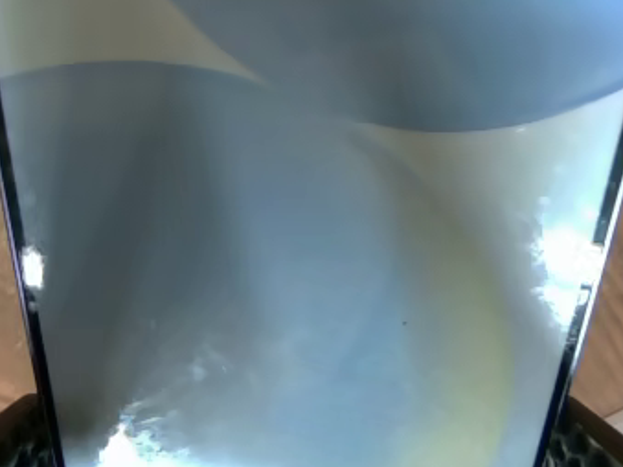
Prompt: what is distance of pixel [441, 375] to the camera
[millimetres] Format: JSON
Response: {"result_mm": 83}

Prompt: Find the distance between pixel [177, 129] and the camera. [millimetres] Format: JSON
Response: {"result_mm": 68}

Prompt: Report the depth value at pixel [375, 414]. [millimetres] Format: JSON
Response: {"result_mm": 86}

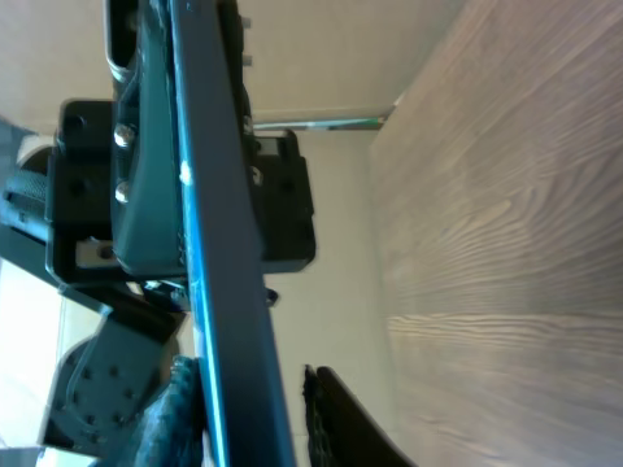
Prompt: what is distance of pixel [562, 175] to the camera
[millimetres] Format: JSON
Response: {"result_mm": 395}

Prompt: Find the distance between pixel [56, 197] and the camera. [millimetres] Format: JSON
Response: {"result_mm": 145}

Prompt: Report the depth value at pixel [107, 418]. [millimetres] Format: JSON
Response: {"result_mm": 202}

